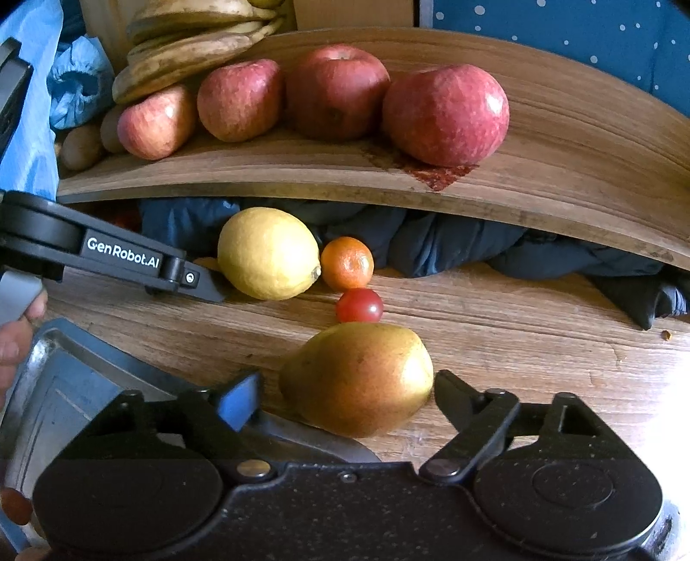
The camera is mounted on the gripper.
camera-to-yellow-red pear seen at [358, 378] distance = 11.7 cm
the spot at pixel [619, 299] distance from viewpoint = 17.3 cm
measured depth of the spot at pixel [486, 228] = 16.9 cm
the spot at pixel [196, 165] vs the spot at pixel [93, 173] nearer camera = the spot at pixel [196, 165]
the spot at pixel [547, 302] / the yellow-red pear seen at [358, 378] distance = 14.7 cm
